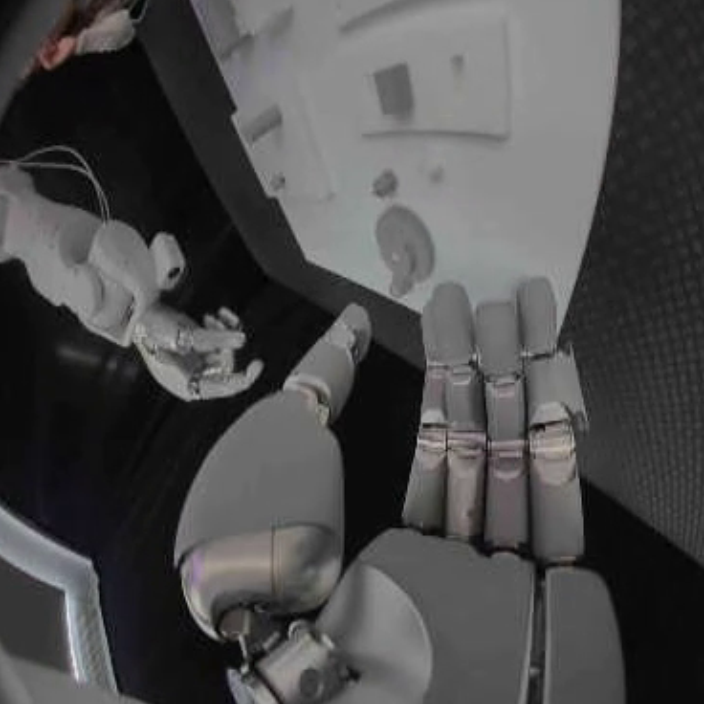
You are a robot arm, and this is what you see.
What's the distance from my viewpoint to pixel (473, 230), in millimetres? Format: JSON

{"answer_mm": 166}

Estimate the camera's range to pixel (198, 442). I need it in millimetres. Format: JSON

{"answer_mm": 1060}

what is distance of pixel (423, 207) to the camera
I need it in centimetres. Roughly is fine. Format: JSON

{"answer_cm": 19}

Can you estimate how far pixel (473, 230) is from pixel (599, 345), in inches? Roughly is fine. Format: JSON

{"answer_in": 5}

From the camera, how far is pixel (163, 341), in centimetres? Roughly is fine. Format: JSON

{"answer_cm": 26}

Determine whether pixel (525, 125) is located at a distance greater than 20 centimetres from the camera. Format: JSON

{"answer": false}

